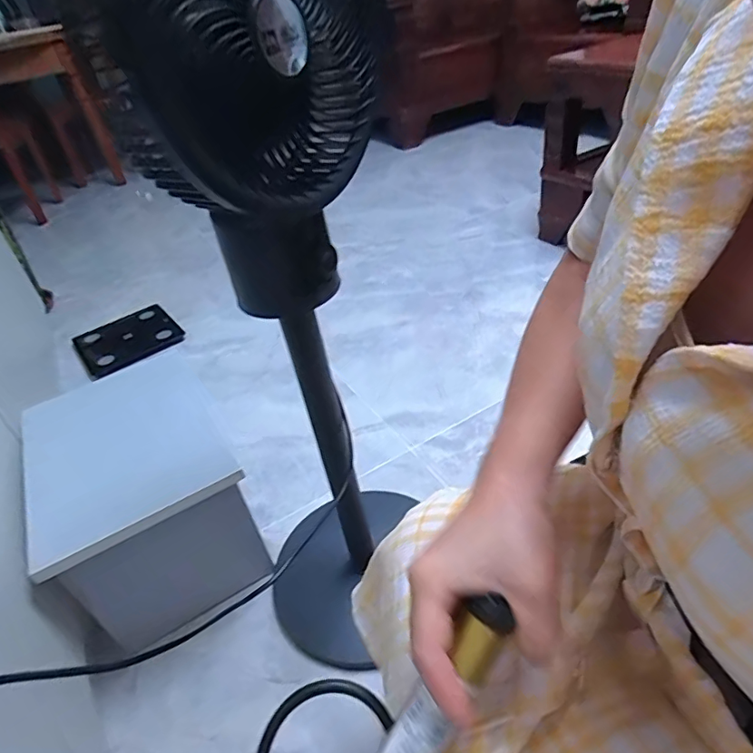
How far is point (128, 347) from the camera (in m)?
1.42
